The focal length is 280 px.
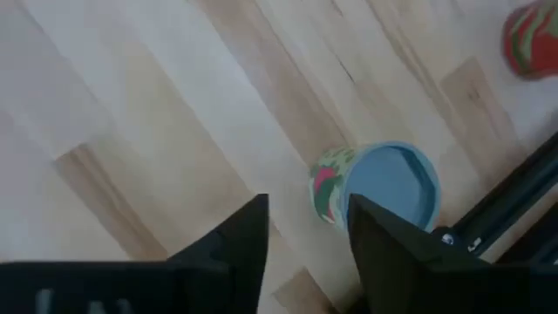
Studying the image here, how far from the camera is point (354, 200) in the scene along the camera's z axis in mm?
100

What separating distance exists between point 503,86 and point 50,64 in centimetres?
35.8

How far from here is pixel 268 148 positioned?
0.21 m

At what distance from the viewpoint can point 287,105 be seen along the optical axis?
0.21 metres

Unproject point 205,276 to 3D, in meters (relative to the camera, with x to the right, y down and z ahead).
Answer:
(-0.011, 0.017, 0.040)

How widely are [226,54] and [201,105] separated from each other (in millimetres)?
41

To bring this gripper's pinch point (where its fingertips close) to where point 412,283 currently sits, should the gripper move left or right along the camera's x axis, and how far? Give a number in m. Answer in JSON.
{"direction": "right", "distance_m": 0.019}

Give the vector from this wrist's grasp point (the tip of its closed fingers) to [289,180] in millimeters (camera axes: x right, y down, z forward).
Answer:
(-5, -3, 100)

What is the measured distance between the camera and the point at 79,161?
0.18 m

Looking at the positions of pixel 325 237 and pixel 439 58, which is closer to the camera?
pixel 325 237

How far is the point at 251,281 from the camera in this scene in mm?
71

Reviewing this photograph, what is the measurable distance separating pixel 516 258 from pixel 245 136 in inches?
9.66

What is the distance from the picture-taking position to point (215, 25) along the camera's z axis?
20.1 cm

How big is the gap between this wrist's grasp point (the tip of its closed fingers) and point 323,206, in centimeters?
7.3

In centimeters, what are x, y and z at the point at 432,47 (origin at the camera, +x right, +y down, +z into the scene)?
(12.9, -9.6, 24.1)

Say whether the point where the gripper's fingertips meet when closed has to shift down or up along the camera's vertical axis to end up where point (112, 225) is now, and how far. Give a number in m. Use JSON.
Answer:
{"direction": "down", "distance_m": 0.025}

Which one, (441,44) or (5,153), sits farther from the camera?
(441,44)

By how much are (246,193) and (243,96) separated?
0.07 metres

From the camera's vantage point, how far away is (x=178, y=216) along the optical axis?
0.629ft

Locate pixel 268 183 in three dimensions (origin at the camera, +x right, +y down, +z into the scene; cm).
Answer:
(-1.0, 1.8, 20.6)

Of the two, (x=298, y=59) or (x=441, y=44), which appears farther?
(x=441, y=44)

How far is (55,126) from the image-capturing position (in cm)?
17.7

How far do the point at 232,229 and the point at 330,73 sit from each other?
17.6 centimetres

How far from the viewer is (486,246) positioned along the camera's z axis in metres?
0.23

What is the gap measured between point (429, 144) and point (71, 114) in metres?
0.27
